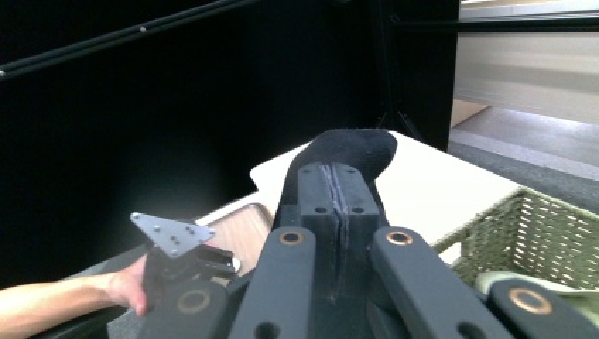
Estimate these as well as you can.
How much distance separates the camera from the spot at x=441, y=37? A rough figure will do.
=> Approximately 1.2 meters
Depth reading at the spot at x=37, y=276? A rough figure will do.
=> Approximately 1.3 meters
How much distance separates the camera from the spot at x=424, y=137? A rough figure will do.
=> Approximately 1.6 meters
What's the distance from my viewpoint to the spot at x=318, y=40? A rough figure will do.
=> Approximately 1.4 meters
